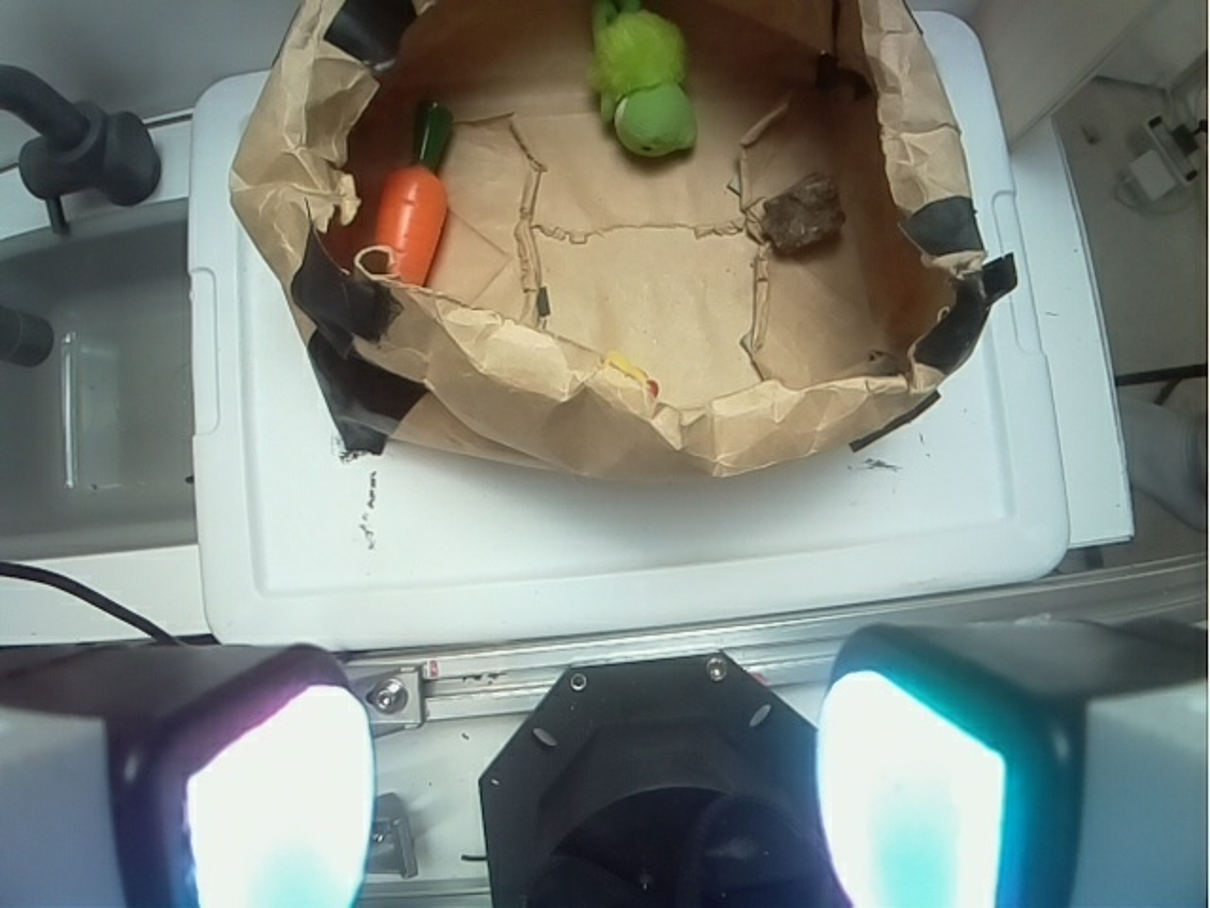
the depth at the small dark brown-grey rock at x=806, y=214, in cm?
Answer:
27.6 centimetres
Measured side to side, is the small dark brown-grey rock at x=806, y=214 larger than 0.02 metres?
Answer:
Yes
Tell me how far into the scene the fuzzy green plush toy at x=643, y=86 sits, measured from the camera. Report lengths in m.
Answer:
0.272 metres
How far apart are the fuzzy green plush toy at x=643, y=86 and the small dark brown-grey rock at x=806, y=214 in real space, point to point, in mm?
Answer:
93 millimetres
